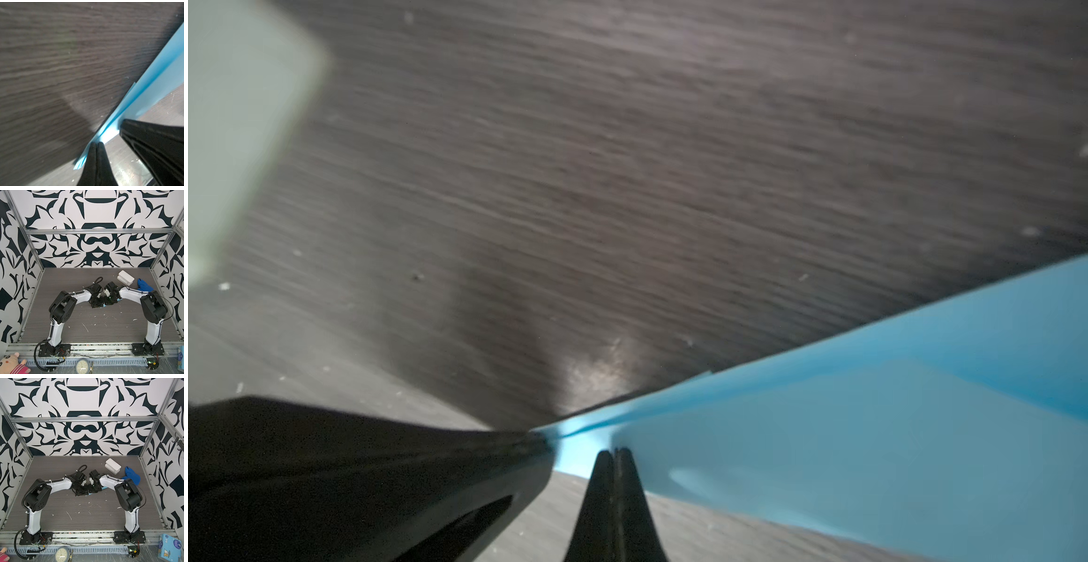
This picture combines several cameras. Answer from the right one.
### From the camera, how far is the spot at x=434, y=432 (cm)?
It's roughly 8.4 centimetres from the lens.

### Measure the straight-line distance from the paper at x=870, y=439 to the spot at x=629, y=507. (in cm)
Roughly 6.2 centimetres.

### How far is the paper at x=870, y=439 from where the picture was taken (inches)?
Depth: 3.1 inches.

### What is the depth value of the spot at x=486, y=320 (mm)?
That's 106 millimetres.

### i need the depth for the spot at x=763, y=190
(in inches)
The camera is 2.8 inches from the spot at x=763, y=190.

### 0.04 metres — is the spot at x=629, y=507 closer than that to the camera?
No.

